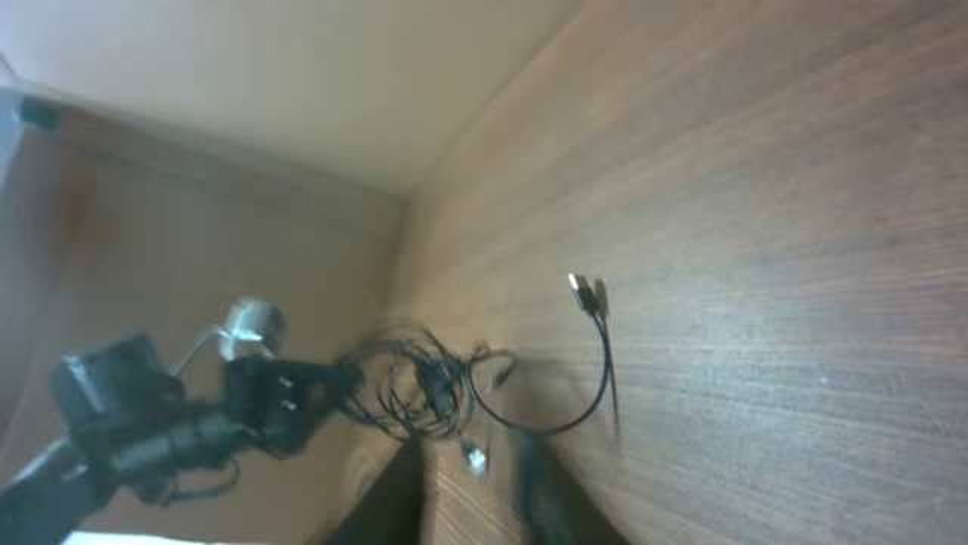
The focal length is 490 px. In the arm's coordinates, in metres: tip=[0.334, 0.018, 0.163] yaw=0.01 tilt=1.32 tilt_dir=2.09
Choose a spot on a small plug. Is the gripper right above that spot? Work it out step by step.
Small plug: pixel (586, 297)
Spot straight below the gripper: (949, 514)
Error right in the image: about -0.172 m
Error up in the image: about 0.172 m
Image right, in the arm's axes = (cos(yaw), sin(yaw)) = (cos(0.01), sin(0.01)) = (1.000, 0.010)
Image up, in the arm's axes = (-sin(yaw), cos(yaw)) = (-0.010, 1.000)
Move = error right * image right + error up * image up = -0.172 * (1.000, 0.010) + 0.172 * (-0.010, 1.000) = (-0.174, 0.170) m
New position = tip + move = (0.334, 0.018) + (-0.174, 0.170) = (0.160, 0.188) m
Length of the move = sqrt((-0.174)^2 + 0.170^2) = 0.243 m
Lined up (within 0.02 m)? 0.243 >= 0.02, so no
